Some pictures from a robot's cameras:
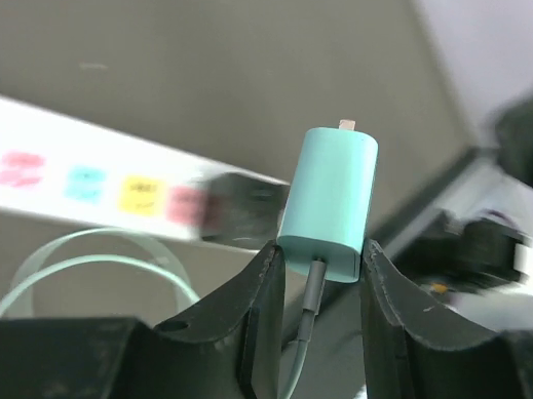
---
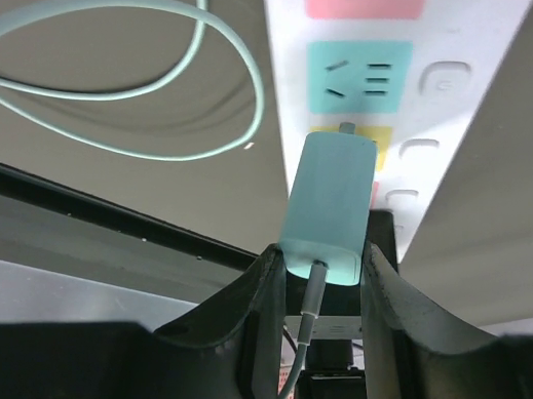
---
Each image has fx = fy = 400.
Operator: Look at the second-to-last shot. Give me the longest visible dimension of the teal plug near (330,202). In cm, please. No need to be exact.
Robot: ~4 centimeters
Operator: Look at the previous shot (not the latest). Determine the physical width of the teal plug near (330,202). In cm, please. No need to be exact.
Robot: ~3 centimeters
